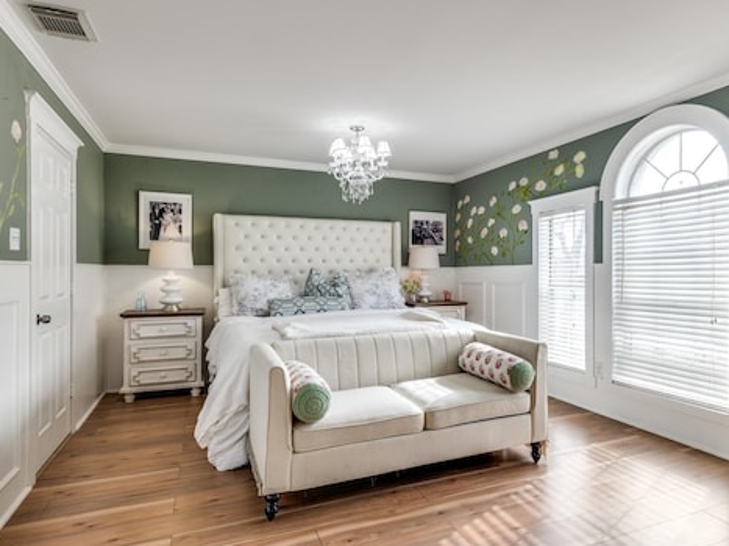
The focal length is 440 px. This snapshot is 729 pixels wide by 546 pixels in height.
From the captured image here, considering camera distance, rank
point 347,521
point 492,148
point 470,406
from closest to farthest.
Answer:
point 347,521 → point 470,406 → point 492,148

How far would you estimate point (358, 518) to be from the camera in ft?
6.92

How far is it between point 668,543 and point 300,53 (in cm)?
311

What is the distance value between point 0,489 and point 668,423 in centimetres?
401

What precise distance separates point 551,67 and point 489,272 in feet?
9.12

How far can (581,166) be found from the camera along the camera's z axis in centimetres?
383

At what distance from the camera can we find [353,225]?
530cm

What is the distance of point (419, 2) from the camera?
2.07m

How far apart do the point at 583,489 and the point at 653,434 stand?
1190 mm

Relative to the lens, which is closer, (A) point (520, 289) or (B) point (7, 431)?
(B) point (7, 431)

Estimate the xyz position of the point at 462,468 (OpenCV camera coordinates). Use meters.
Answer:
(0.62, 1.22, 2.63)

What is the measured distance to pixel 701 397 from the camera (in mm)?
2814

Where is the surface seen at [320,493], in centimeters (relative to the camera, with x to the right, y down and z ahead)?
(-23, 121, 238)

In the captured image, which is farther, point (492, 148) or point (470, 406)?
point (492, 148)

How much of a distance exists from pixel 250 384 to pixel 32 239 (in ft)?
4.75

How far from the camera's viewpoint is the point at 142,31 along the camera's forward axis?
2.43 m

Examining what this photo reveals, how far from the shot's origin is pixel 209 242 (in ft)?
16.1

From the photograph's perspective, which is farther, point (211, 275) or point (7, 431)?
point (211, 275)

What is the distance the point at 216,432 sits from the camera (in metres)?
2.82

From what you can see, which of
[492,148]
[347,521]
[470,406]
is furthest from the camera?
[492,148]

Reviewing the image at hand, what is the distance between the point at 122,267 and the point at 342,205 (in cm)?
244

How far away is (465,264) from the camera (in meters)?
5.64

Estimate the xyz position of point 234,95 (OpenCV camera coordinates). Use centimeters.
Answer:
(-92, -127, 326)
